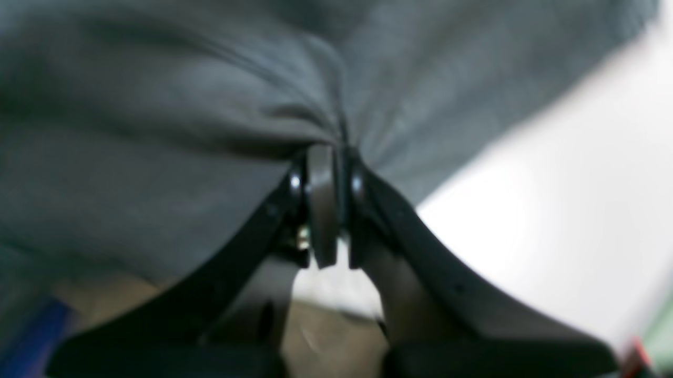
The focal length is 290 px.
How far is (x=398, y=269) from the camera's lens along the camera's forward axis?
0.230 ft

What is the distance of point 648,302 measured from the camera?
194 millimetres

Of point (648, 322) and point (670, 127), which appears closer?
point (670, 127)

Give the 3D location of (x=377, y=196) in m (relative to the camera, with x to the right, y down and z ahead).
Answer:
(0.012, 0.002, 0.087)

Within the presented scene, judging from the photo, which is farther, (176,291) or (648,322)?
(648,322)

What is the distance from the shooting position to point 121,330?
0.150ft

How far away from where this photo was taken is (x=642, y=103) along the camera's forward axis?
12.9 centimetres

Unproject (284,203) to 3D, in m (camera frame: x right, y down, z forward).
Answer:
(-0.016, 0.004, 0.085)

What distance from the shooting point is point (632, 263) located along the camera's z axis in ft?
0.571

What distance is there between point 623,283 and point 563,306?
0.046 meters

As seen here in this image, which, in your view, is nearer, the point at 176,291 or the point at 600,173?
the point at 176,291

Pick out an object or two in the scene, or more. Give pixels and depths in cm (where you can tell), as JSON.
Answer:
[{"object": "t-shirt", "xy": [131, 158]}, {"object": "table", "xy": [552, 210], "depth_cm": 14.3}]

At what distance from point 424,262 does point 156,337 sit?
5.1 centimetres

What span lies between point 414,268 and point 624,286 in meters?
0.209

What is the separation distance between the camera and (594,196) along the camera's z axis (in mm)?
145

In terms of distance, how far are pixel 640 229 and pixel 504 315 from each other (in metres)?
0.184

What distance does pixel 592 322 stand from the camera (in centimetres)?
18.7

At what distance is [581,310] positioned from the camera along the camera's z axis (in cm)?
18.0
